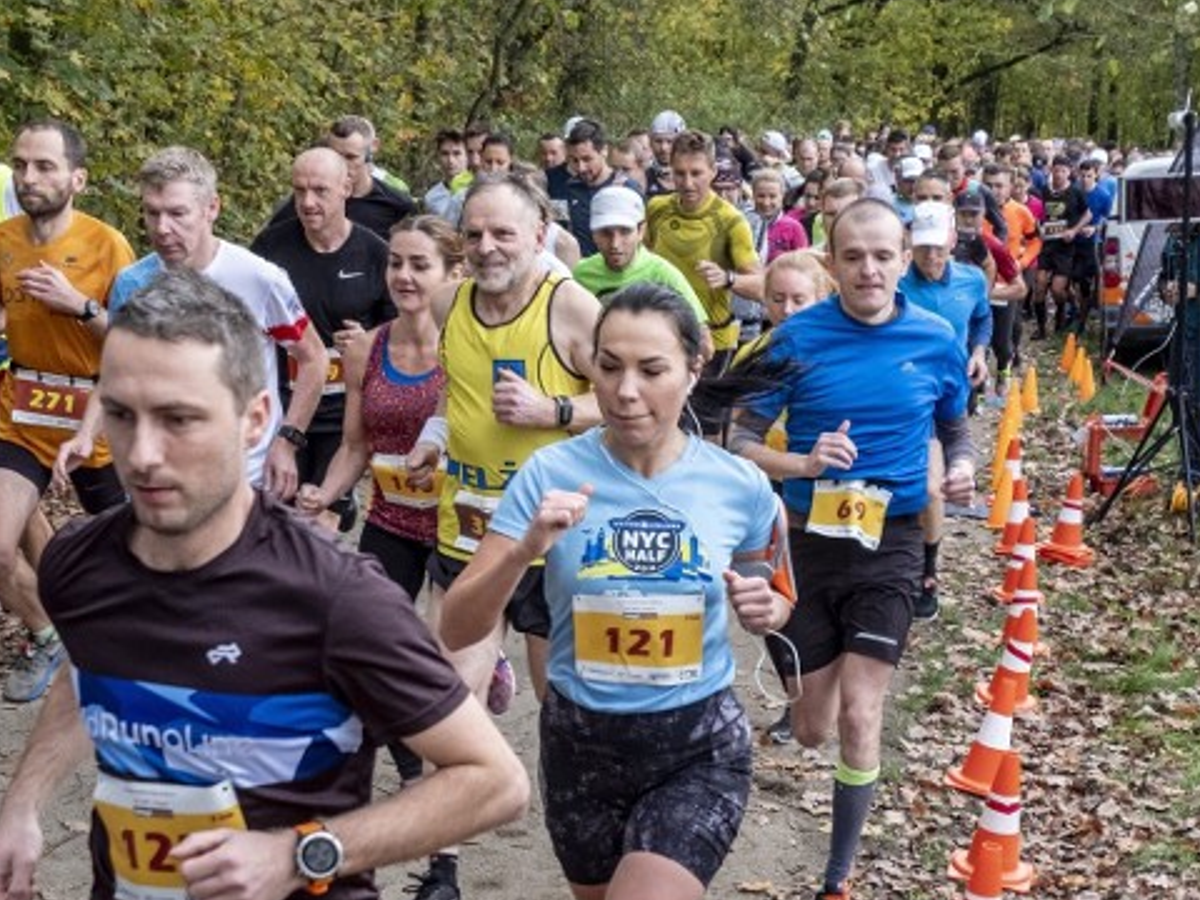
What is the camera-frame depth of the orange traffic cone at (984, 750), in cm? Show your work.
Opposite edges: (1005, 708), (966, 793)
True size across the view ~ 36.4 cm
Size in the image = sqrt((1005 - 966)**2 + (793 - 708)**2) = 94 px
Focal length ~ 1730 px
Distance from the camera = focal length * true size / size in the image = 1730 * 36.4 / 94 = 669.9 cm
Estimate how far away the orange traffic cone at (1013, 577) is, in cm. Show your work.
Opposite edges: (1032, 542), (999, 604)
True size across the view ~ 36.5 cm
Size in the image = sqrt((1032 - 999)**2 + (604 - 542)**2) = 70 px
Distance from the camera = focal length * true size / size in the image = 1730 * 36.5 / 70 = 902.1 cm
